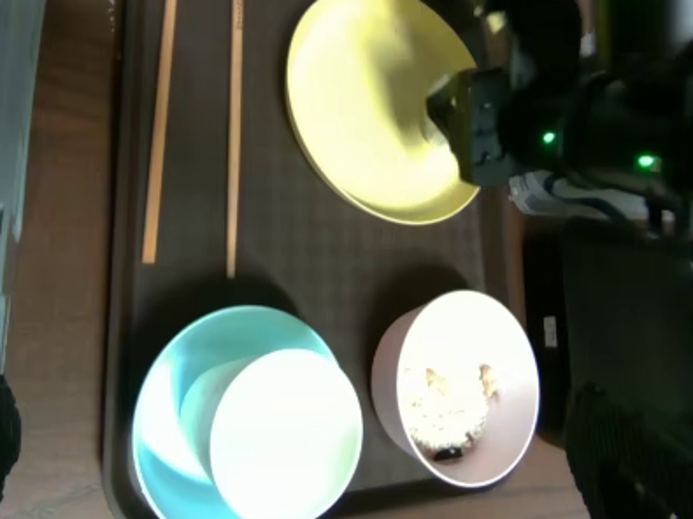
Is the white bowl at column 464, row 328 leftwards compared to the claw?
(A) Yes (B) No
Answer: (B) No
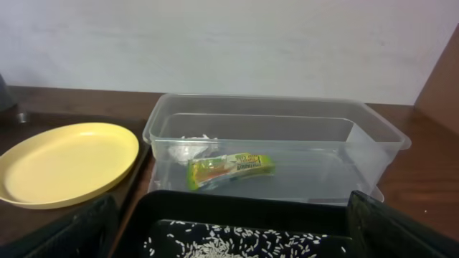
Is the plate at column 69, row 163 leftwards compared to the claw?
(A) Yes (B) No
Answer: (A) Yes
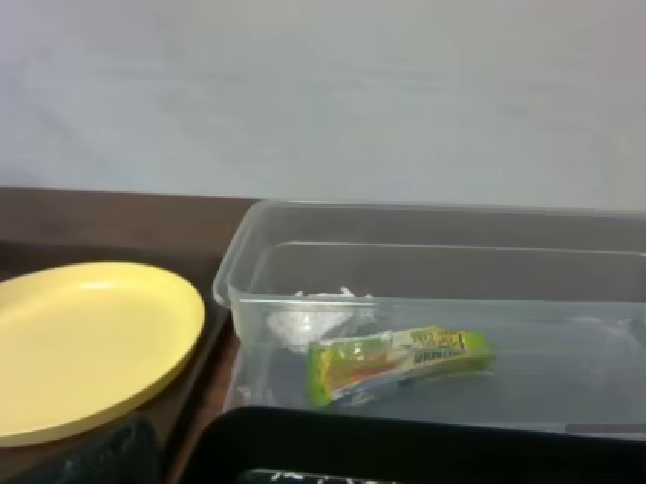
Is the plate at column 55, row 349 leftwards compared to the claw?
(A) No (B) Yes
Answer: (B) Yes
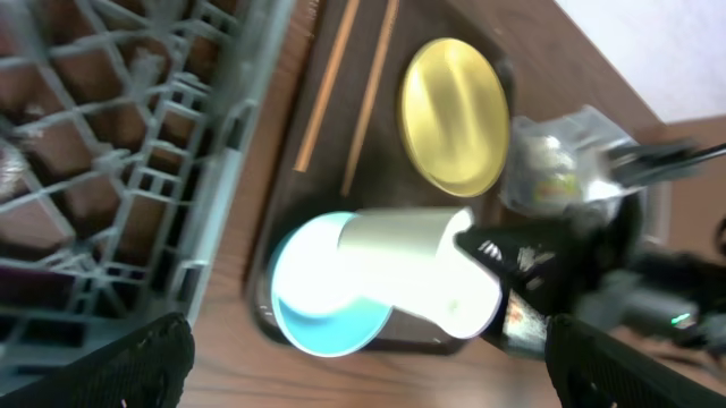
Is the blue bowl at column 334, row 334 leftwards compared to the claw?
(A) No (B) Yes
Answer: (B) Yes
